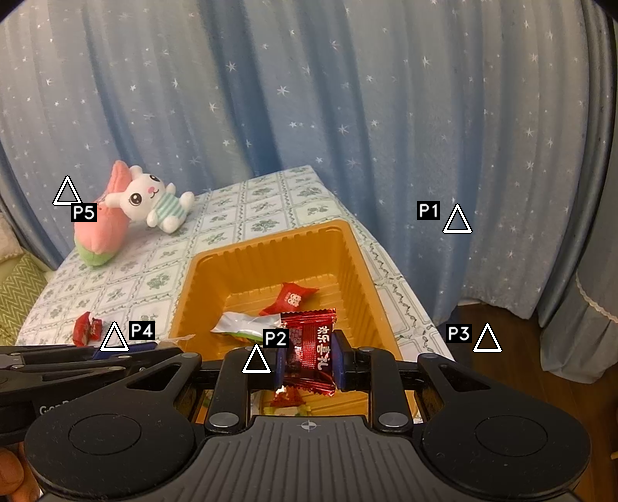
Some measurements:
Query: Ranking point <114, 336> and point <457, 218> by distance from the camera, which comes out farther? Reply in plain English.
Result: Point <457, 218> is the farther one.
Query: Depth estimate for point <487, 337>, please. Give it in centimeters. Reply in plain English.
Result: 105.1 cm or so.
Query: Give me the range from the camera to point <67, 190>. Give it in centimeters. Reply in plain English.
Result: It's roughly 85.1 cm from the lens.
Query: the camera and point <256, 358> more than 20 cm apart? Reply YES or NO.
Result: NO
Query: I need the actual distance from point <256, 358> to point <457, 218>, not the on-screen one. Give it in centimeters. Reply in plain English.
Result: I get 88.7 cm.
